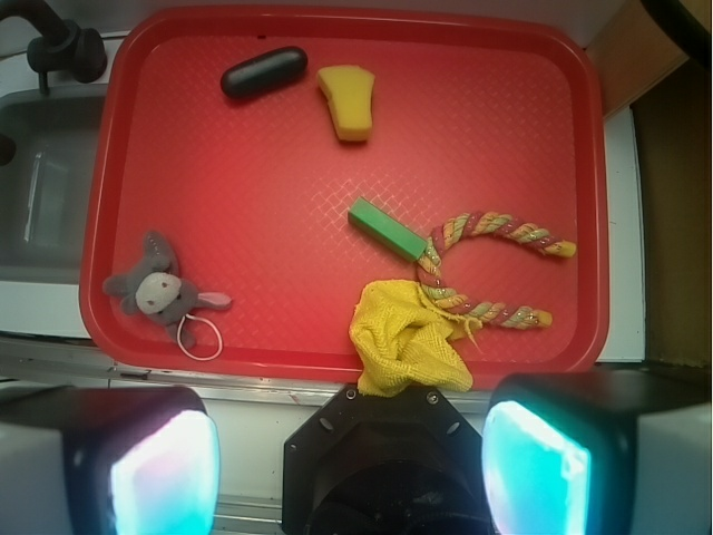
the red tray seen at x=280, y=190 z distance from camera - 0.30 m
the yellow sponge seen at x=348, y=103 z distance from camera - 0.28 m
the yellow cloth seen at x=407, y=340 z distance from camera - 0.25 m
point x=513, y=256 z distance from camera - 0.29 m
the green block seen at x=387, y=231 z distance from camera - 0.27 m
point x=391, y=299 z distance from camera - 0.27 m
